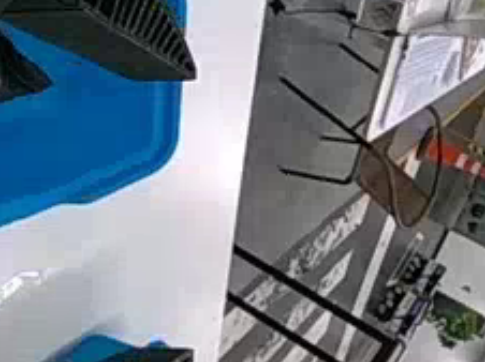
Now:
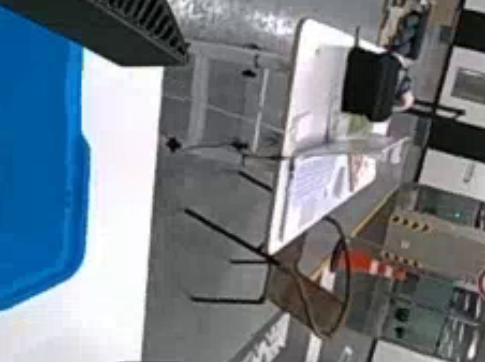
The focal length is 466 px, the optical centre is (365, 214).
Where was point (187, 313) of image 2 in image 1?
[275, 181]
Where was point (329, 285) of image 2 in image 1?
[412, 172]
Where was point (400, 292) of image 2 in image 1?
[480, 188]
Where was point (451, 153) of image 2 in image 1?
out of view
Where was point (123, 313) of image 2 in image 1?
[218, 198]
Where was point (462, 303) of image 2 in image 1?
out of view
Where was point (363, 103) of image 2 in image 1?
out of view
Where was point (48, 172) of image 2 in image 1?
hidden
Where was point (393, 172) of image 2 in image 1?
out of view
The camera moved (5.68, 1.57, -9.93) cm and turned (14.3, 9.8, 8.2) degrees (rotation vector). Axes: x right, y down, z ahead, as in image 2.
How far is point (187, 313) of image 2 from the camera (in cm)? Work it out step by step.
Match in image 1: (275, 181)
Lens distortion: small
Corrected for the turn = (275, 181) rotated by (-14.3, -9.8, -8.2) degrees = (191, 320)
Shift in y = 320 - 313 = 7 px, too small to triangulate
Depth by eye ≈ 237.3 cm
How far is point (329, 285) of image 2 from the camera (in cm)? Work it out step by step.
Match in image 1: (412, 172)
Lens distortion: small
Corrected for the turn = (412, 172) rotated by (-14.3, -9.8, -8.2) degrees = (334, 288)
Shift in x = 334 - 329 = 5 px, too small to triangulate
Depth by eye ≈ 542.5 cm
